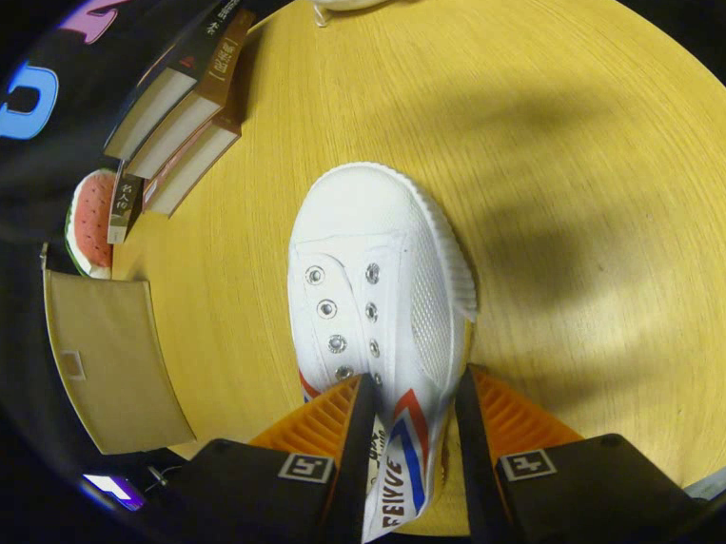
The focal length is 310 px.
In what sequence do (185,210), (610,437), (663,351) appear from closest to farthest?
(610,437) → (663,351) → (185,210)

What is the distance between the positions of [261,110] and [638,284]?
35.8 cm

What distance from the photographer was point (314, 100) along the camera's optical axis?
0.23 m

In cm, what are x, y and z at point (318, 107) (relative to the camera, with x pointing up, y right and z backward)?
(15.6, -4.4, -22.9)

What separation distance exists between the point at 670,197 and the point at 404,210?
0.14 metres

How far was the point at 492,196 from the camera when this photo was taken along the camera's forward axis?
0.15 metres

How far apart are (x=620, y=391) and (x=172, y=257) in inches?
17.78

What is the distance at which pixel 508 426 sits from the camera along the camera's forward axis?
0.281 feet

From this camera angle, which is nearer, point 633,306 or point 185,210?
point 633,306

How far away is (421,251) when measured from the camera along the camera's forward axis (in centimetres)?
13.2

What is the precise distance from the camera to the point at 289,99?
252mm

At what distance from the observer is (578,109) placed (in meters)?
0.12

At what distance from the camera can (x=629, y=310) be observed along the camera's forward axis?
0.354 feet

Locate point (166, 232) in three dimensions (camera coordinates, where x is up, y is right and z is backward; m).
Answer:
(0.056, -0.275, -0.366)

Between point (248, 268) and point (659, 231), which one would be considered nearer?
point (659, 231)

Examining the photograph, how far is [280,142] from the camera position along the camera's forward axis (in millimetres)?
248

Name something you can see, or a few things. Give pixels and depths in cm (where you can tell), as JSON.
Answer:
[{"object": "shoe", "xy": [372, 282]}, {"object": "table", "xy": [610, 187], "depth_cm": 11.3}]

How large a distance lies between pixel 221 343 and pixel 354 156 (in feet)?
0.75
